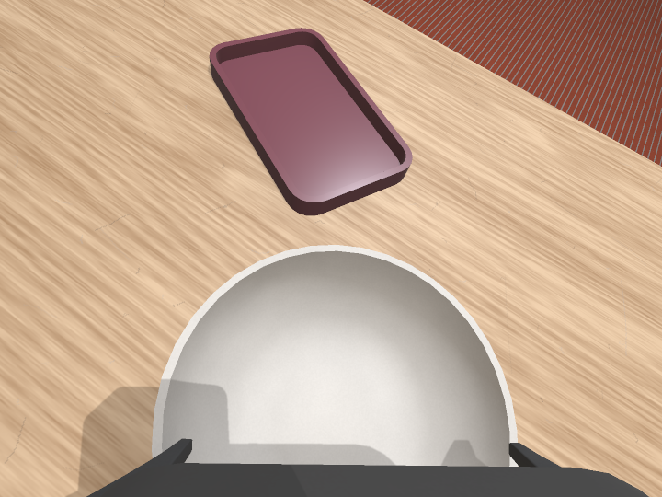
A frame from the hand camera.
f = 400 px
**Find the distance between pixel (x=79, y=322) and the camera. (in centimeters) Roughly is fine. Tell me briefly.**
Pixel (x=79, y=322) has a depth from the camera of 17 cm.

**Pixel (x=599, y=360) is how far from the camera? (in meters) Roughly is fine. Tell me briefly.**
In camera coordinates, pixel (x=599, y=360) has a depth of 0.21 m.

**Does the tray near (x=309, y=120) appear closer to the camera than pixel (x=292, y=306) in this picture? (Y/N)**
N.

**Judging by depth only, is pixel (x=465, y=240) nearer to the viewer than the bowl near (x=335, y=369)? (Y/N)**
N.

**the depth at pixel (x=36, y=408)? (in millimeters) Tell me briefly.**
The distance between the lens and pixel (x=36, y=408) is 157 mm.

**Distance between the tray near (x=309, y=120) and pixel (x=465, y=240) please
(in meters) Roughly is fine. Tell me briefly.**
Taking depth into account, the tray near (x=309, y=120) and pixel (x=465, y=240) are 0.12 m apart.

